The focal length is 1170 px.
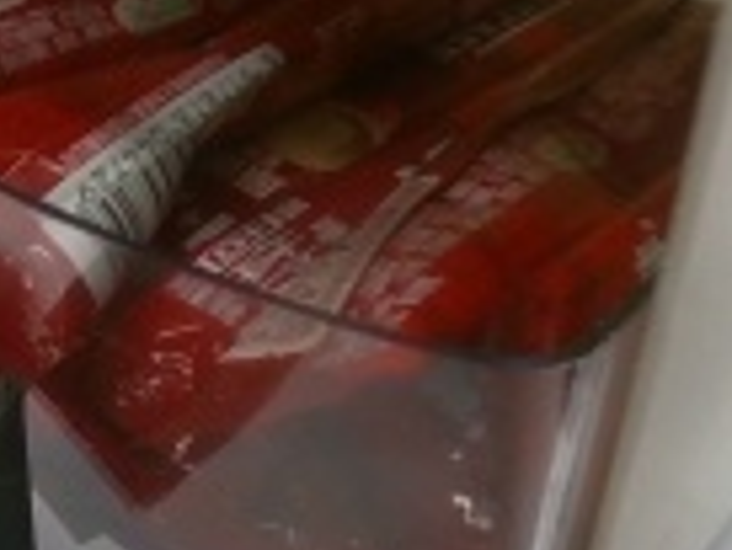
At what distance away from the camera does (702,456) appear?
0.109 metres

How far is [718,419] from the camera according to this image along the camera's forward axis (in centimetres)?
10.7

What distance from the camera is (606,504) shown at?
0.076m

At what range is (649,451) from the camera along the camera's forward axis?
0.259ft

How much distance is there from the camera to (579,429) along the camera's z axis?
6.8cm
